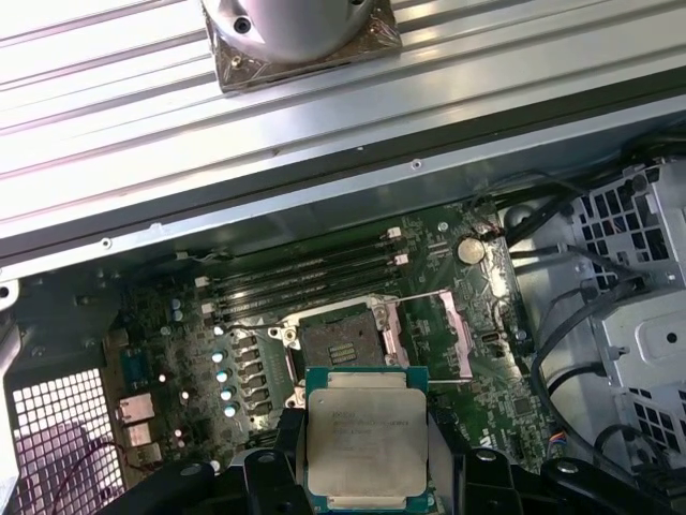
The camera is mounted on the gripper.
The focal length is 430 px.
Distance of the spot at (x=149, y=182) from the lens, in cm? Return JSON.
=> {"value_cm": 35.1}
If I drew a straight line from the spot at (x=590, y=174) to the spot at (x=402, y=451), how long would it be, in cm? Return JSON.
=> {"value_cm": 26.8}
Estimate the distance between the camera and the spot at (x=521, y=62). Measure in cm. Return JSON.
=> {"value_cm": 35.0}
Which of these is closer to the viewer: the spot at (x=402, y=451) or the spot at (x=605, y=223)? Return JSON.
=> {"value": "spot at (x=402, y=451)"}
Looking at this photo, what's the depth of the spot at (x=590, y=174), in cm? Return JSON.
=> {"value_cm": 31.7}
